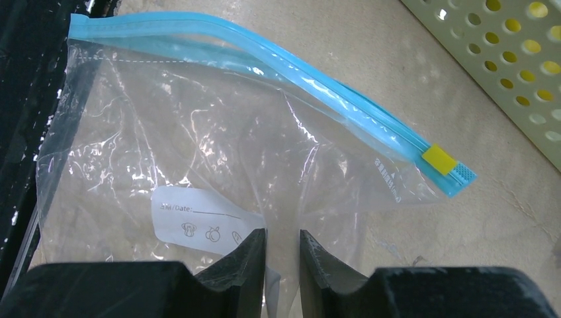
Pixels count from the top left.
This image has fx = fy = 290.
(1) Tell me by how much the spot at pixel 47,251 is farther from the camera than the spot at pixel 280,59. I need it in centimetres.
Solution: 6.4cm
(2) From this vantage point, how far off is the spot at pixel 153,47 in centimetres?
Solution: 19.1cm
(3) Could you estimate how far the spot at pixel 264,212 is from the camera in centimetres?
Solution: 19.9cm
(4) From the camera's point of view, which is nearer: the spot at pixel 490,297 or the spot at pixel 516,124?
Solution: The spot at pixel 490,297
(5) From where this photo was taken, how far away is the spot at pixel 529,55 in centimetres?
Solution: 15.2cm
